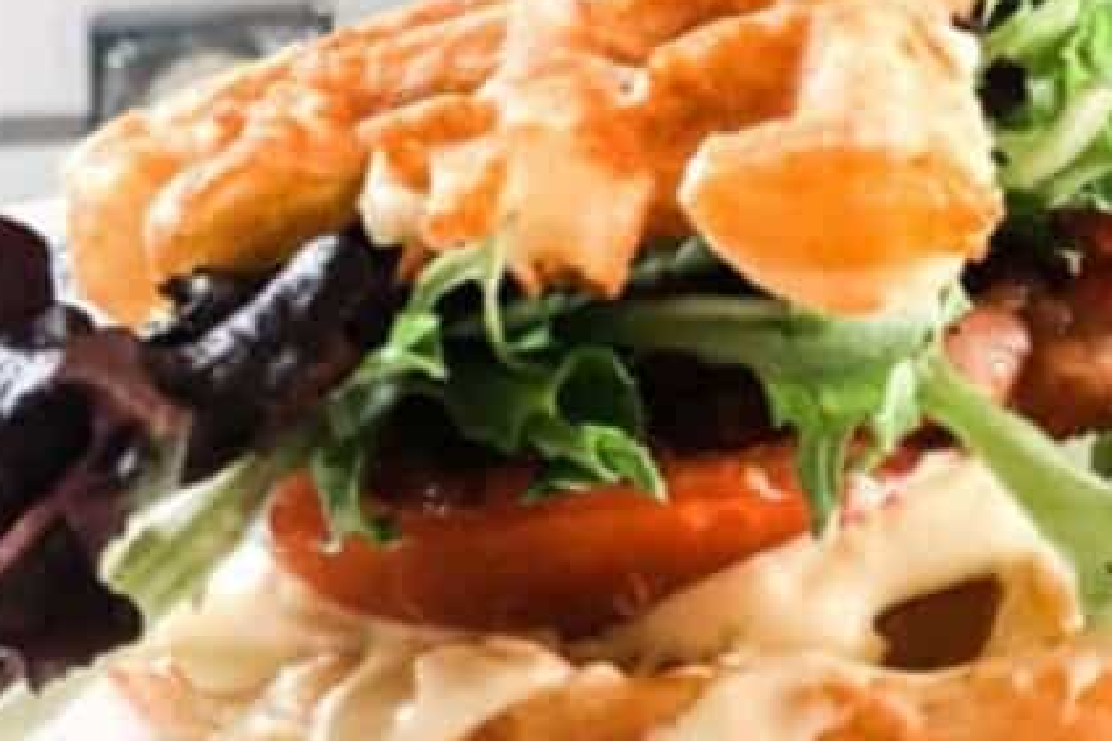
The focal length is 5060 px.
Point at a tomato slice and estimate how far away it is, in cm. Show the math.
Position in the image: (545, 547)
Opposite edges: (287, 568), (810, 518)
Apparent size = √((810 − 287)² + (568 − 518)²) = 525 px
Actual size ≈ 5.8 cm
Distance = focal length × actual size ÷ apparent size = 5060 × 5.8 ÷ 525 = 55.9 cm
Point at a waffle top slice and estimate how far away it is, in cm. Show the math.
Position in the image: (592, 124)
Opposite edges: (67, 187), (971, 74)
Apparent size = √((971 − 67)² + (187 − 74)²) = 911 px
Actual size ≈ 10.0 cm
Distance = focal length × actual size ÷ apparent size = 5060 × 10.0 ÷ 911 = 55.5 cm
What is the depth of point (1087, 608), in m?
0.563
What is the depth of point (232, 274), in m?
0.557
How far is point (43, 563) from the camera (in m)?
0.519
